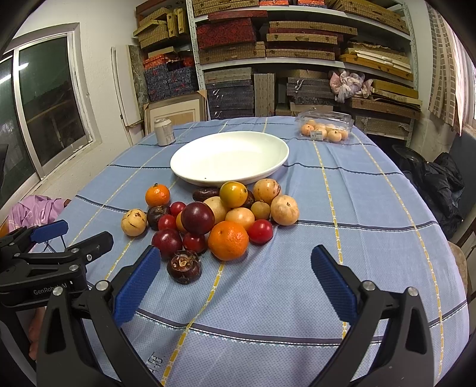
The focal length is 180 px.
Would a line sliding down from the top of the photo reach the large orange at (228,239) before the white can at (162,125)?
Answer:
No
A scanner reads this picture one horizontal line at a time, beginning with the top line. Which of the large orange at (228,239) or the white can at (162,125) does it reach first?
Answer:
The white can
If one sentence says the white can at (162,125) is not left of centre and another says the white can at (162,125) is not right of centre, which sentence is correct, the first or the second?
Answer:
The second
